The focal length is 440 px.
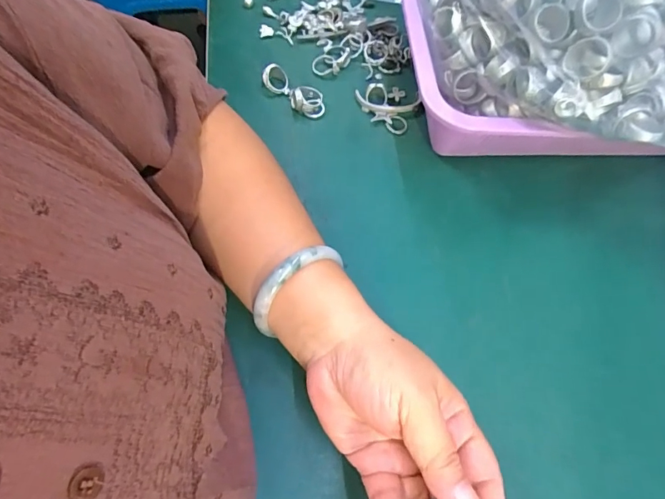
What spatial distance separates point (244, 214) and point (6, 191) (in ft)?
0.448

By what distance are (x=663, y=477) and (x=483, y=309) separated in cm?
16.3

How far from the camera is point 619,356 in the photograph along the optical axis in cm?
35.5

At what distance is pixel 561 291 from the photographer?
366mm

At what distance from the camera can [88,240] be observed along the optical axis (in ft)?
0.581

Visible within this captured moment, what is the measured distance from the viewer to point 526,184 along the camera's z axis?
39.5 cm

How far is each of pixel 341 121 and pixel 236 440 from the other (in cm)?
28.2

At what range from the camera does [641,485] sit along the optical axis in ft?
1.022

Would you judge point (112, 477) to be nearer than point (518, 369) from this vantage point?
Yes

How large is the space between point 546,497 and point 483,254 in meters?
0.177

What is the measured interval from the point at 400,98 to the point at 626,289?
25.9 cm

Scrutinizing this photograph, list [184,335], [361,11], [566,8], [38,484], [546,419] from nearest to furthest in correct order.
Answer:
[38,484]
[184,335]
[566,8]
[546,419]
[361,11]

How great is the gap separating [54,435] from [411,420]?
0.489ft

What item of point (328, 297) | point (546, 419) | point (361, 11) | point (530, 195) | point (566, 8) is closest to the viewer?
point (328, 297)

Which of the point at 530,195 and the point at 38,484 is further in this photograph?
the point at 530,195

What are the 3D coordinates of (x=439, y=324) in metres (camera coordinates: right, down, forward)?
(0.082, 0.057, 0.339)

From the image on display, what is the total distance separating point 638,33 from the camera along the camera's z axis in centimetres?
28.8

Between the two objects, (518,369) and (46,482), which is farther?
(518,369)

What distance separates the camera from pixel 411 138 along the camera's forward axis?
410 millimetres

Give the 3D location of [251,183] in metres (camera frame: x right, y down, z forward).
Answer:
(-0.052, -0.043, 0.283)

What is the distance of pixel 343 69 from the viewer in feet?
1.410

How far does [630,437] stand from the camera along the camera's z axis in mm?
327

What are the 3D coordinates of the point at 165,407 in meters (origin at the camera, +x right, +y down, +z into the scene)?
(-0.075, 0.071, 0.196)
